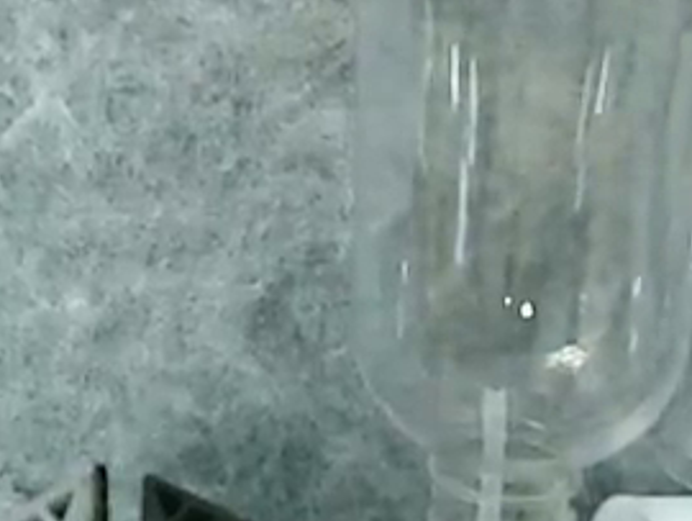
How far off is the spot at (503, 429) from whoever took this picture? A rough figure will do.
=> 15cm
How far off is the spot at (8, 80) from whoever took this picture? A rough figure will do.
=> 16cm
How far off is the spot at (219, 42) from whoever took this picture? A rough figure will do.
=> 17cm
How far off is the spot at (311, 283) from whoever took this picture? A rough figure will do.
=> 16cm
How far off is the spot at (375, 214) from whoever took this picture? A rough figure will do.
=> 16cm
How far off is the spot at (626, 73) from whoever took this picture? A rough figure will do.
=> 17cm
